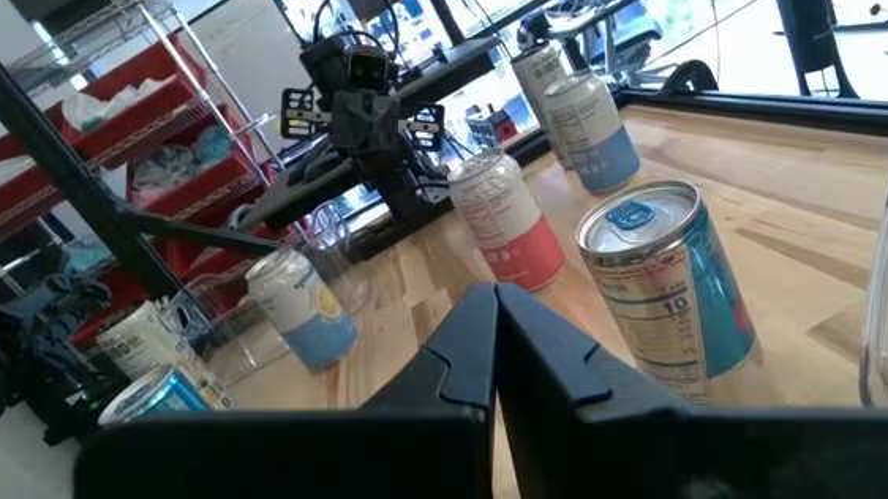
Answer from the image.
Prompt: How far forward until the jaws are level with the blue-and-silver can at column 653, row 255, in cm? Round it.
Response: 8 cm

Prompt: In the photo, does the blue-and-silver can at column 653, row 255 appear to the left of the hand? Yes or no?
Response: no

